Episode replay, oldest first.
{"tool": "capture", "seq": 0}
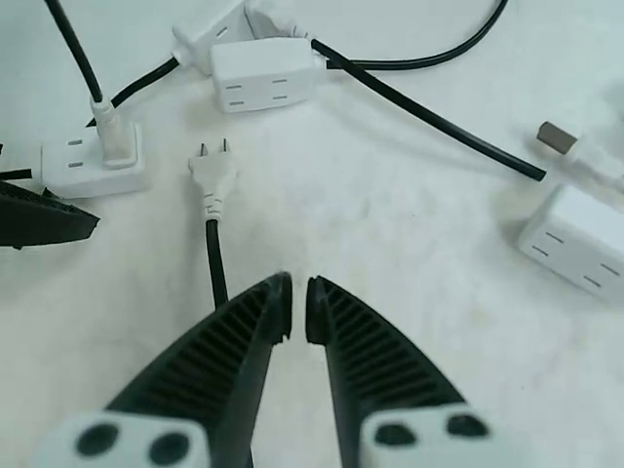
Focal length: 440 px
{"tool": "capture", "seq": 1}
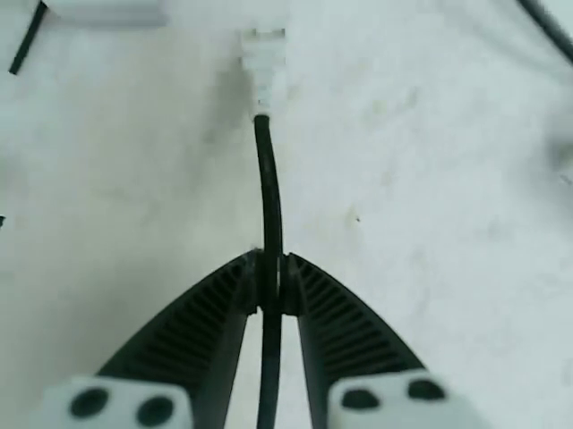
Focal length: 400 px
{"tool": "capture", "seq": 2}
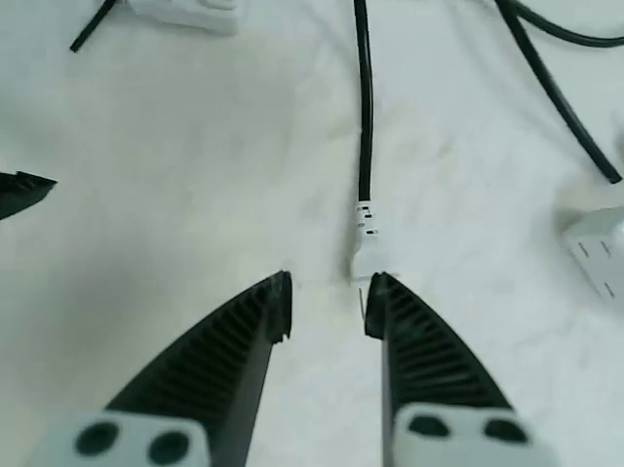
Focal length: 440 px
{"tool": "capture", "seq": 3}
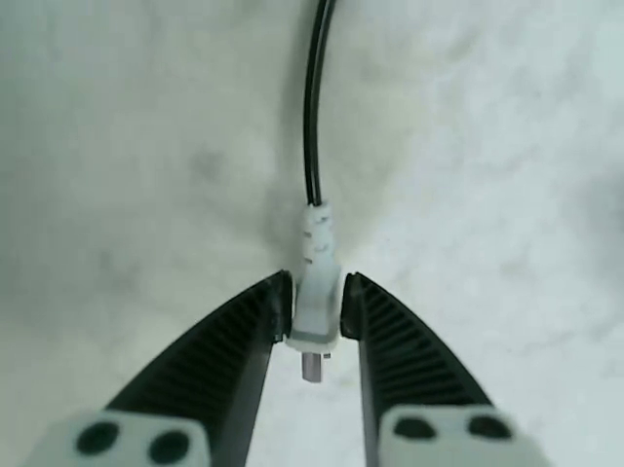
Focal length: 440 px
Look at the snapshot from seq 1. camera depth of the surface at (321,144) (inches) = 6.7
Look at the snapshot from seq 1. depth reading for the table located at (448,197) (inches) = 6.7
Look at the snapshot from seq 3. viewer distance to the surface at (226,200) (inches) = 4.8
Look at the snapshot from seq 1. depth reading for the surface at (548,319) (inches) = 6.8
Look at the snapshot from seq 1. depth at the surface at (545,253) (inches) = 6.7
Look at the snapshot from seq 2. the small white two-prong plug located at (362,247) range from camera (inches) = 7.9
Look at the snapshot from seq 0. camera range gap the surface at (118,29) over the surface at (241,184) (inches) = 1.6
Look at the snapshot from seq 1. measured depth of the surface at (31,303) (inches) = 7.0
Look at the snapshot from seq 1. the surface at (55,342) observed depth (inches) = 7.0
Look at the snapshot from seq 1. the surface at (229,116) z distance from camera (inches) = 6.7
